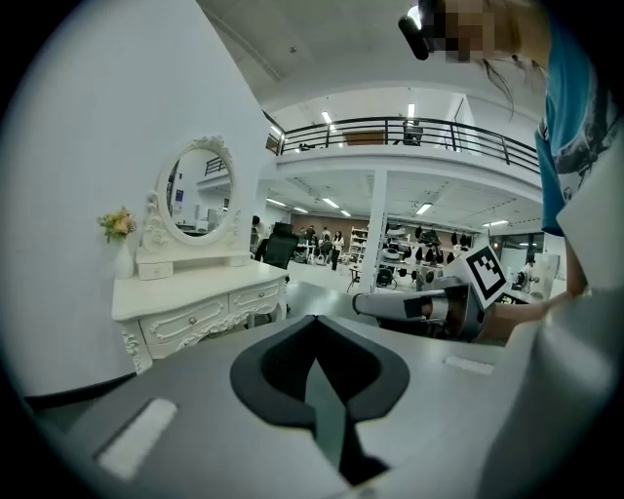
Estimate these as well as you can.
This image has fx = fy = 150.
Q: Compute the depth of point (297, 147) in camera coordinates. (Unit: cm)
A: 310.9 cm
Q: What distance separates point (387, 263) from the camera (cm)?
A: 244.7 cm
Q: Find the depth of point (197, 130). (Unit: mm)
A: 589 mm
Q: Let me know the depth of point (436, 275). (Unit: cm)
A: 16.3 cm
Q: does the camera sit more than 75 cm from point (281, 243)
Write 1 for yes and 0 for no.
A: 1
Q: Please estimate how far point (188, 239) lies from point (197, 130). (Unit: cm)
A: 65.4 cm
